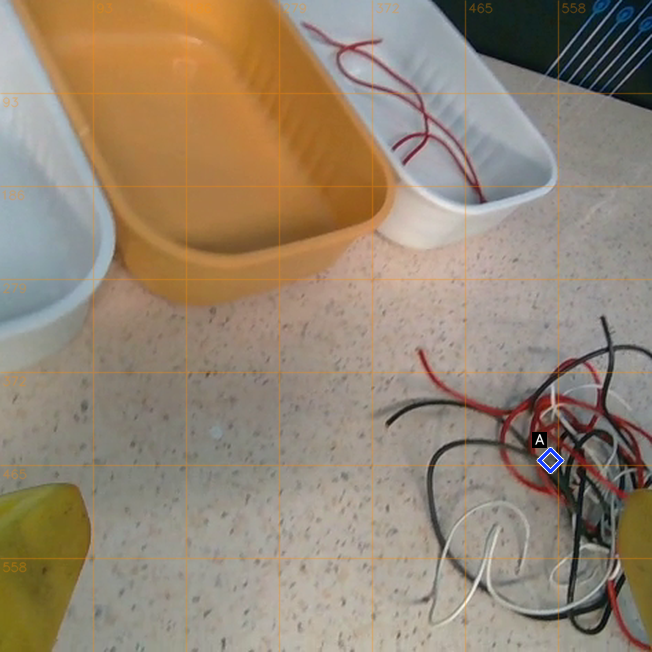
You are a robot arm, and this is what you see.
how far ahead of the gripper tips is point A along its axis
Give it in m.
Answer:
0.205
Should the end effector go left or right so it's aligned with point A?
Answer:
right
